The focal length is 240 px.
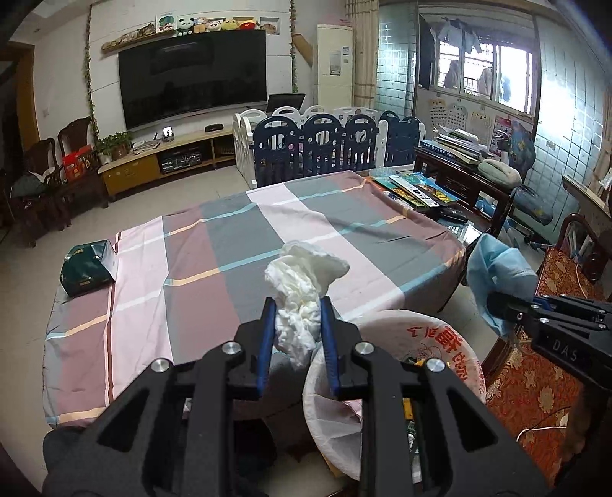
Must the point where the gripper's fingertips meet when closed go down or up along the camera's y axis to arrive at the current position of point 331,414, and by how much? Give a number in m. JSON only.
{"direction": "down", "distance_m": 0.233}

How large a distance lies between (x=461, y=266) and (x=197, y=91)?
2722mm

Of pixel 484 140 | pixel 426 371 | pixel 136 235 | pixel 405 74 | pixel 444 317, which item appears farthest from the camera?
pixel 484 140

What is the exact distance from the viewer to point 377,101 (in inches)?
100.99

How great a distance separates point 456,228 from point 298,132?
1.342m

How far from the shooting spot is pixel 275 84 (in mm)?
2352

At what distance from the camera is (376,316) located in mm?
349

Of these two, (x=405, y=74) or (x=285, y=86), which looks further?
(x=285, y=86)

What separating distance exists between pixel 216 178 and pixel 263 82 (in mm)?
1334

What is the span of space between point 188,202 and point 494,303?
195.6 cm

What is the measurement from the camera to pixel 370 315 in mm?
350

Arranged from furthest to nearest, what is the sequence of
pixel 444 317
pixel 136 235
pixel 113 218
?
pixel 113 218 → pixel 444 317 → pixel 136 235

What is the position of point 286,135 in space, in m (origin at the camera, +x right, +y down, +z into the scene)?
(-0.071, -0.787, 1.557)

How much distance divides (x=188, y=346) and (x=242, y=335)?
0.964 ft

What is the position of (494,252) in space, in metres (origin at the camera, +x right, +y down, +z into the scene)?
(0.148, 0.005, 0.129)

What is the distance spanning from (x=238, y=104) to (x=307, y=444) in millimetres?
2932

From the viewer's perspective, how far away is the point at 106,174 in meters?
1.643

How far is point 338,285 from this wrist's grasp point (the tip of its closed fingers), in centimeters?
30.2

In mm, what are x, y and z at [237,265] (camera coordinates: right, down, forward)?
(-118, 40, 466)

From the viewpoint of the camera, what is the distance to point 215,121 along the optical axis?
7.571 ft

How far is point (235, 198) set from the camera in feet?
2.305

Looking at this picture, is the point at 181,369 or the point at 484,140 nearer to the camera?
the point at 181,369

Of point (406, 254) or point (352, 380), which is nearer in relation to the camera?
point (352, 380)

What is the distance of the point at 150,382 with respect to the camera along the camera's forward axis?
0.053 metres

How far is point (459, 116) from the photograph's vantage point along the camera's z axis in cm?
245.0

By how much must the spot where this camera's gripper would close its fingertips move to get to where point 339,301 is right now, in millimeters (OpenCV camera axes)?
(74, 61, 260)

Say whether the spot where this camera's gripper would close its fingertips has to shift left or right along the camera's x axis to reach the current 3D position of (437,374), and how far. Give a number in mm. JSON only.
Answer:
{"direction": "right", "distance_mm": 46}
